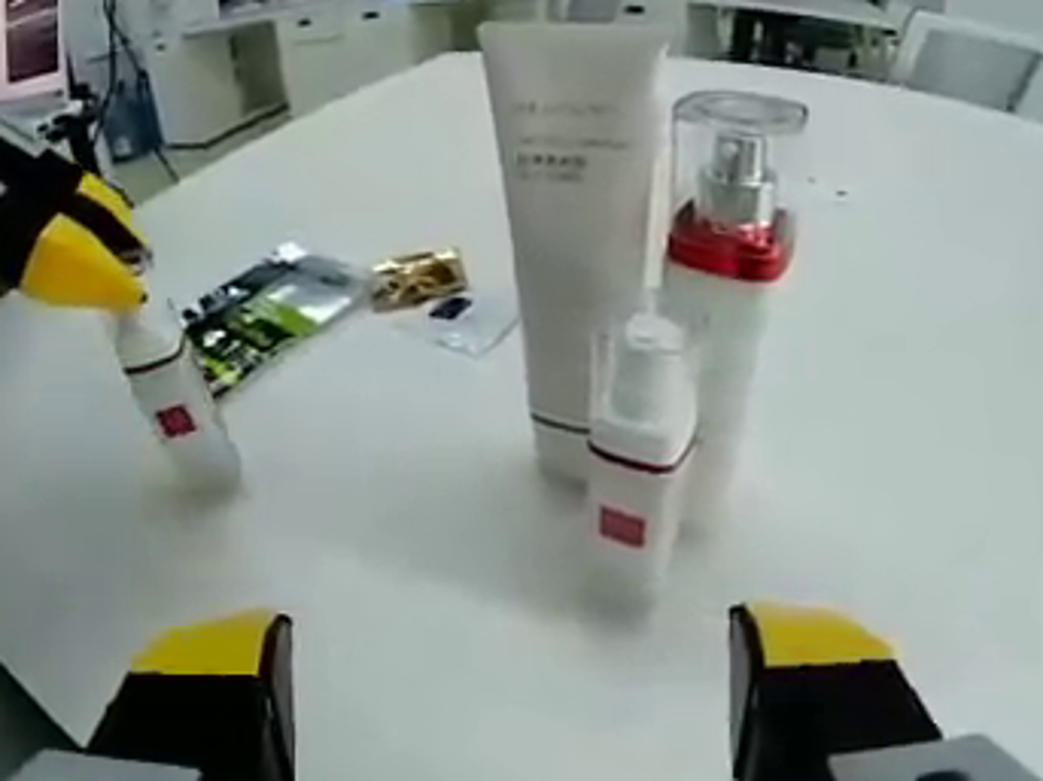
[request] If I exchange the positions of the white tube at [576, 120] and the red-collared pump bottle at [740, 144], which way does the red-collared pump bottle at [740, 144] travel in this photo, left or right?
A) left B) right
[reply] A
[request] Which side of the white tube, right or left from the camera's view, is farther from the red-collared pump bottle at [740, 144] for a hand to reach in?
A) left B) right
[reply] A
